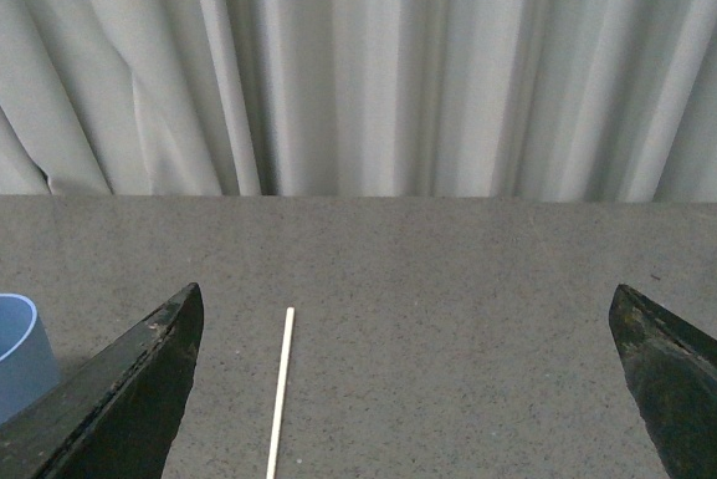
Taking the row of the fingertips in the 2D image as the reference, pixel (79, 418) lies below it.
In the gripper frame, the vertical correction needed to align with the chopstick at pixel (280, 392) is 28.1 centimetres down.
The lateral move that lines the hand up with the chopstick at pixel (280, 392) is 7.1 centimetres left.
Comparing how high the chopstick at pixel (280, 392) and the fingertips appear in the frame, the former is lower.
